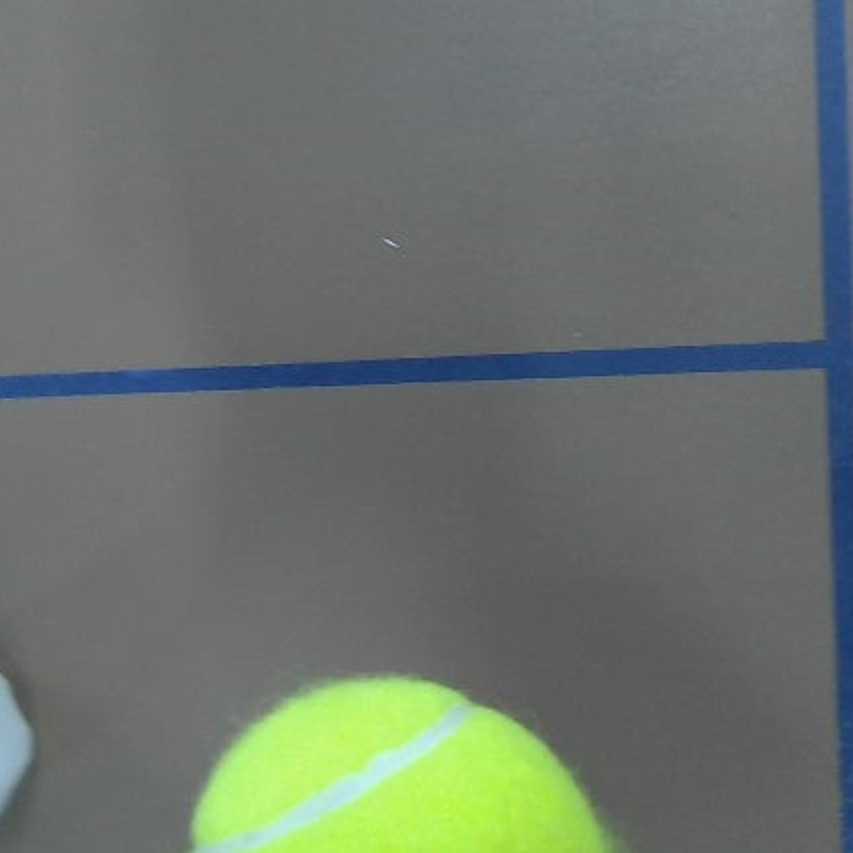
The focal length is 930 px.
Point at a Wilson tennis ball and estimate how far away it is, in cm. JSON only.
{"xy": [377, 783], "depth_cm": 12.7}
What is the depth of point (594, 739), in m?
0.36
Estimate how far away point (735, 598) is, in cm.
34.6
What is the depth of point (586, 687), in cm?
35.9
